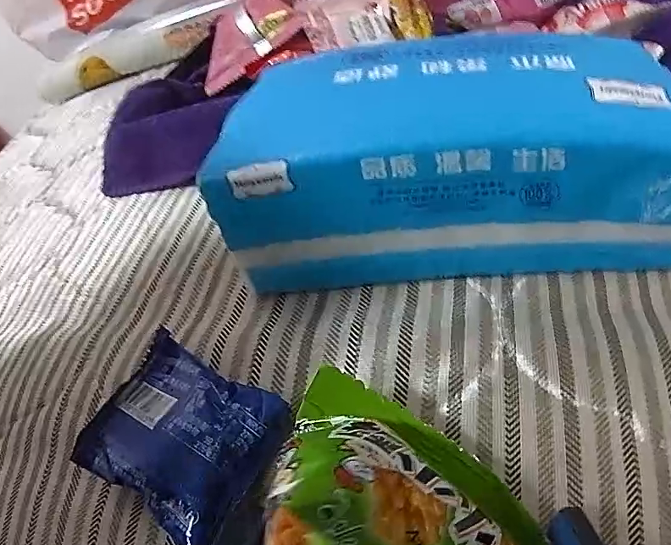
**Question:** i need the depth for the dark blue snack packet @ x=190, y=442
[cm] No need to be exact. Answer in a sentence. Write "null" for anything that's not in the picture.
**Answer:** The image puts the dark blue snack packet @ x=190, y=442 at a depth of 13 cm.

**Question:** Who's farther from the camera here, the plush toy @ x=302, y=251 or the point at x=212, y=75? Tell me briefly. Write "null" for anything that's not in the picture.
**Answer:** null

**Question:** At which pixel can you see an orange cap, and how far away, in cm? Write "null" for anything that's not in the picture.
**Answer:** null

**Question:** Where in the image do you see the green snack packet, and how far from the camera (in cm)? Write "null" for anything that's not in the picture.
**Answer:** x=385, y=543, 8 cm

